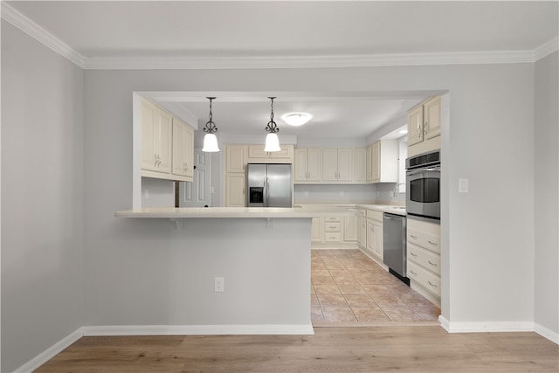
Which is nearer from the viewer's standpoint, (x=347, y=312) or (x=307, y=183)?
(x=347, y=312)

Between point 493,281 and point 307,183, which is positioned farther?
point 307,183

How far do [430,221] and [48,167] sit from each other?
11.0 ft

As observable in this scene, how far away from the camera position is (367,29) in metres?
2.04

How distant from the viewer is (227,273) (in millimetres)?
2539

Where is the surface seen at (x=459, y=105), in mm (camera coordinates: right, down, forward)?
(1489, -671, 2506)

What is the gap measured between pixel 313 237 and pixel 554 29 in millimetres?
4685

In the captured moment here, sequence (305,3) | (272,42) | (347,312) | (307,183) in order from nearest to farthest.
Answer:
(305,3) → (272,42) → (347,312) → (307,183)

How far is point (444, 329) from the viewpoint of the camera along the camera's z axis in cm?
256

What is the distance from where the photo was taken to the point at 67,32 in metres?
2.09

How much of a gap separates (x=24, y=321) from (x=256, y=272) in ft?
5.13

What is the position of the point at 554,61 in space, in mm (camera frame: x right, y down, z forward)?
(2072, -942, 2289)

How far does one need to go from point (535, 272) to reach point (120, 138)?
356 cm

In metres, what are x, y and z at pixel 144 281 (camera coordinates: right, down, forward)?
(-1.12, 0.79, 2.52)

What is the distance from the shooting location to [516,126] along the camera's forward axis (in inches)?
98.0

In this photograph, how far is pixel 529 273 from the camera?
2.48m

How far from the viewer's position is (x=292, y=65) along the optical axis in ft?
8.20

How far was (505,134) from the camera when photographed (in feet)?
8.18

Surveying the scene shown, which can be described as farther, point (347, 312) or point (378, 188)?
point (378, 188)

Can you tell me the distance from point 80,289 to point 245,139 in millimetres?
4021

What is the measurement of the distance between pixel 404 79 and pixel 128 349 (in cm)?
302

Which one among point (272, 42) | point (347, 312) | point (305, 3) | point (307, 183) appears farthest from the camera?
point (307, 183)

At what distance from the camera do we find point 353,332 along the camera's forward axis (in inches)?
99.3
